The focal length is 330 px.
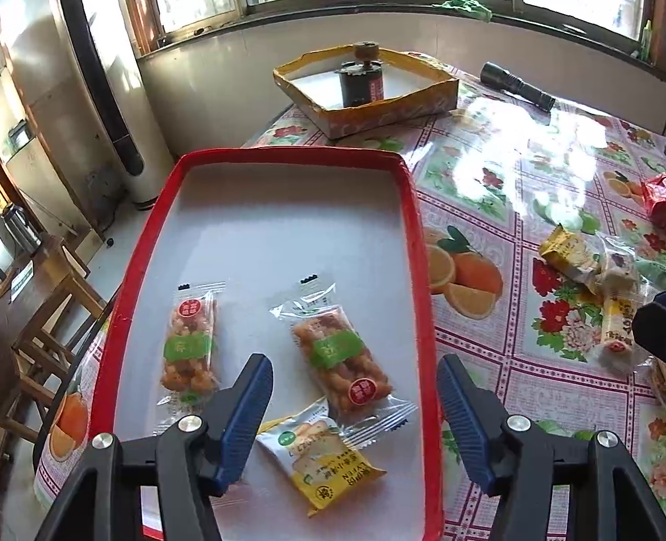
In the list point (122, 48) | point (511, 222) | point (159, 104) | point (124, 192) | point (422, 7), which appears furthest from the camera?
point (124, 192)

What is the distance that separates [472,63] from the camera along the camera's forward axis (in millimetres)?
992

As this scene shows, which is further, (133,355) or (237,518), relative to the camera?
(133,355)

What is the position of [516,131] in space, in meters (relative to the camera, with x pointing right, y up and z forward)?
(0.265, 0.206, 0.390)

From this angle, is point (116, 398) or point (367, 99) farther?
point (367, 99)

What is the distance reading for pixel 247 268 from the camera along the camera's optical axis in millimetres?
233

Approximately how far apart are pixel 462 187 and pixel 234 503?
32.6cm

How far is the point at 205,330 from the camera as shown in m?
0.192

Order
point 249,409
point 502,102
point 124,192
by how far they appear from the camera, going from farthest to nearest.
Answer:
point 124,192 > point 502,102 > point 249,409

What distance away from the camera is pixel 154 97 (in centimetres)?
159.8

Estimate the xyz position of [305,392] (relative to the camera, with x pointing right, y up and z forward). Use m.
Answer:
(-0.017, -0.072, 0.183)

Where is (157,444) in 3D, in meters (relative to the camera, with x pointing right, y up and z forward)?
(-0.046, -0.044, 0.066)

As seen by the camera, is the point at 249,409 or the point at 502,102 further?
the point at 502,102

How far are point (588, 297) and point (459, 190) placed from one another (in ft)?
0.535

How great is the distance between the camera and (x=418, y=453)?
16.0cm

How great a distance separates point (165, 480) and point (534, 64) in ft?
4.649

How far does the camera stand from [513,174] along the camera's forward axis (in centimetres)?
33.0

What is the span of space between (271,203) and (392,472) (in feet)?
0.715

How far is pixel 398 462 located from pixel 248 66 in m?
1.670

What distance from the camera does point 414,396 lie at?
0.584 ft

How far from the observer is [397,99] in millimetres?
325

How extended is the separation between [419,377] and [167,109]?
83.26 inches

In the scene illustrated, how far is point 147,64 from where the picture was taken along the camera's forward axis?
142.4 cm
